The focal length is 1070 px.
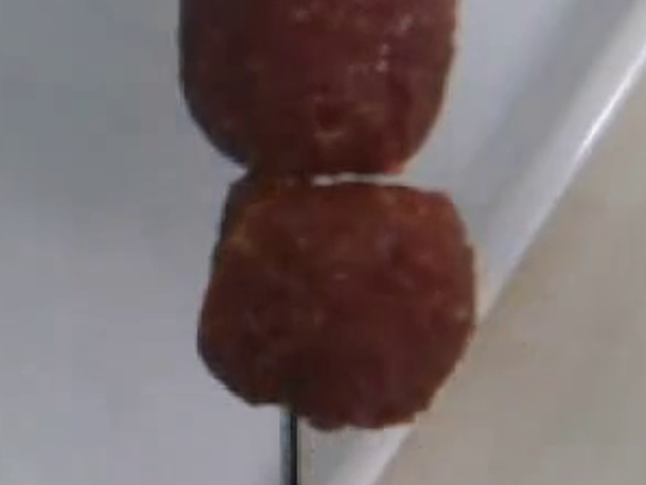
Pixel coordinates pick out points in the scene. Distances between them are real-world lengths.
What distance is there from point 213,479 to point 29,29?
12.1 cm

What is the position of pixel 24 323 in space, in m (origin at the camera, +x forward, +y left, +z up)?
(0.254, 0.072, -0.020)

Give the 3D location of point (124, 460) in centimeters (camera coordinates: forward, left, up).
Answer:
(23.1, 4.4, -4.8)

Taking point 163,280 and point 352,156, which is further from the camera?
point 163,280

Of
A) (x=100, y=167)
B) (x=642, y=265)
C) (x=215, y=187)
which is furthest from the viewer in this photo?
(x=100, y=167)

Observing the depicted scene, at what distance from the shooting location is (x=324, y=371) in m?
0.097

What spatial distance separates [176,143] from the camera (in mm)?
230

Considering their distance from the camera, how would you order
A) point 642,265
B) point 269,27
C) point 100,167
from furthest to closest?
point 100,167 → point 642,265 → point 269,27

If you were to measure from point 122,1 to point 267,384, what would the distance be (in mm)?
164

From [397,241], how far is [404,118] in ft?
0.038

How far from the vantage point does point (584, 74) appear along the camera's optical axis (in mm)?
178

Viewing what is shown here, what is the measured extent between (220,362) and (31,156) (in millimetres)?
171

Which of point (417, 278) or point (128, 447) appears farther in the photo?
point (128, 447)

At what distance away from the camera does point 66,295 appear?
246 mm

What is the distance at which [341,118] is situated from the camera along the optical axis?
0.097 metres

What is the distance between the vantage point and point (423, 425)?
0.628 ft

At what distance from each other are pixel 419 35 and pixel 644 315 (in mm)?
89

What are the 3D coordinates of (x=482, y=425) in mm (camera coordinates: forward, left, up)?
(185, -28, -32)

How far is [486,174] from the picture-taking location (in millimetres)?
187

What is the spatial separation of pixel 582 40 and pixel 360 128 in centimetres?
9.3

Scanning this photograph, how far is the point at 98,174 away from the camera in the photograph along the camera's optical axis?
0.798 ft

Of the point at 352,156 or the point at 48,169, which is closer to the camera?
the point at 352,156

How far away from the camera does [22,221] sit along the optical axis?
25.7cm
